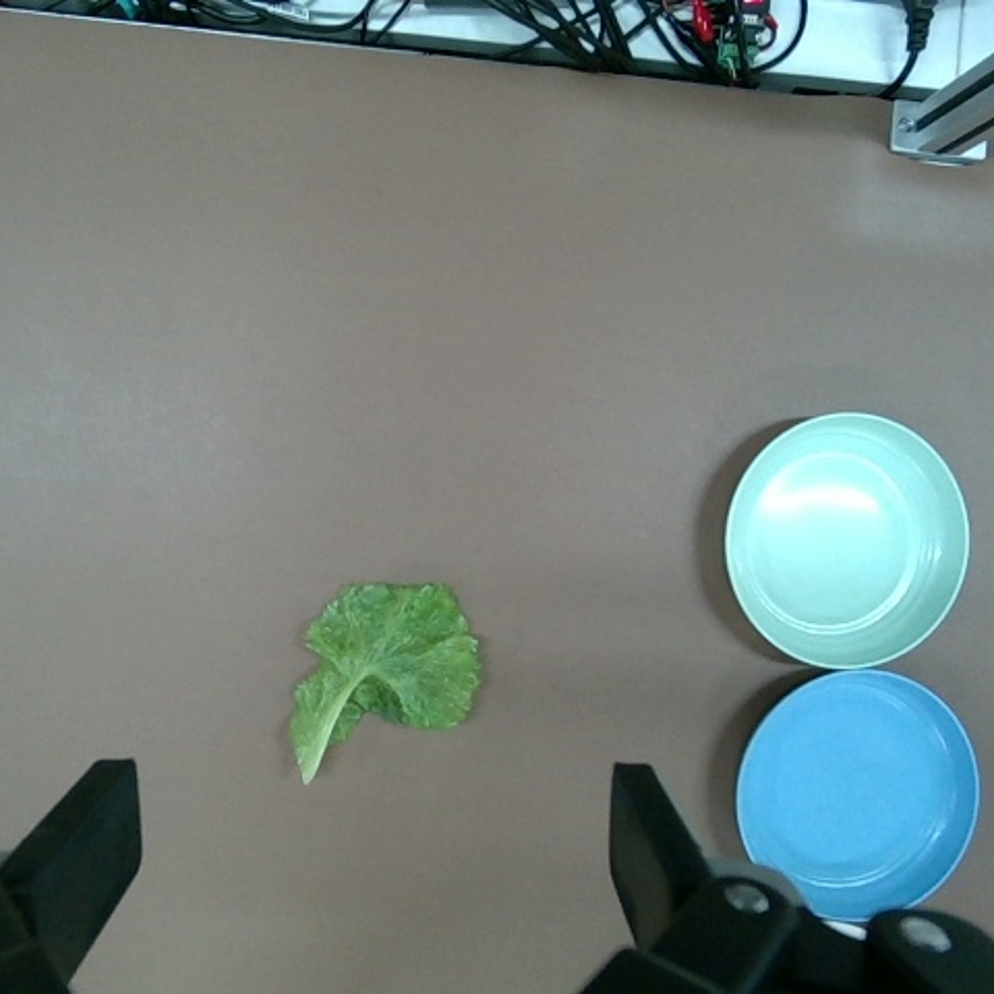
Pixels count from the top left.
> If the gripper moves 30 inches in the direction it points, is it still short of the lettuce, or not?
no
